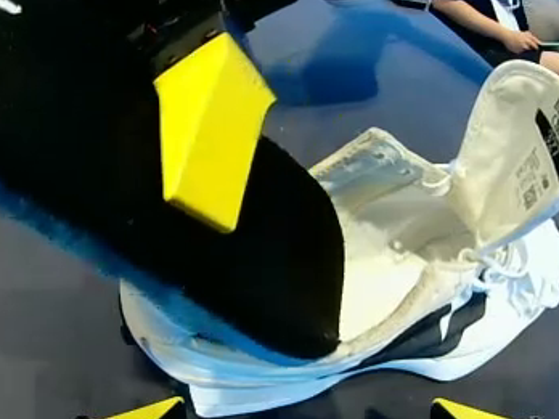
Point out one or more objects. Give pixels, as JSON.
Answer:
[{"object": "shoe", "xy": [440, 251]}, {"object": "insole", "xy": [74, 156]}]

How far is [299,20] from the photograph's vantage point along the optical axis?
570mm

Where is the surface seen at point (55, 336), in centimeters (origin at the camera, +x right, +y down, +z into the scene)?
(-16.9, 8.3, 19.8)

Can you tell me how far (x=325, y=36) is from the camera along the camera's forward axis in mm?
516

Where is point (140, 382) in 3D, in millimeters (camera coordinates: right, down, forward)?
(-91, 104, 181)

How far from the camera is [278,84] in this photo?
39.8 centimetres

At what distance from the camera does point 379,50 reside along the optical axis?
48.8 centimetres

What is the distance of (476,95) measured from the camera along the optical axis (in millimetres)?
421

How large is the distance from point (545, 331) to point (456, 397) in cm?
10.5

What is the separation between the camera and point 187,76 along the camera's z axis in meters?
0.070

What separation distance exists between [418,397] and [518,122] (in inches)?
6.57

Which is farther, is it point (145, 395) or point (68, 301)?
point (68, 301)

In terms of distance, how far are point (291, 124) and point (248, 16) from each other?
0.224 m

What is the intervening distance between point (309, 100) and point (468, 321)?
0.297 meters

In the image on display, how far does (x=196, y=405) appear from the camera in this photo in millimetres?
159

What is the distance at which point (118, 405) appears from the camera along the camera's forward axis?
17.0 centimetres

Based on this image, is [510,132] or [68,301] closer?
[510,132]
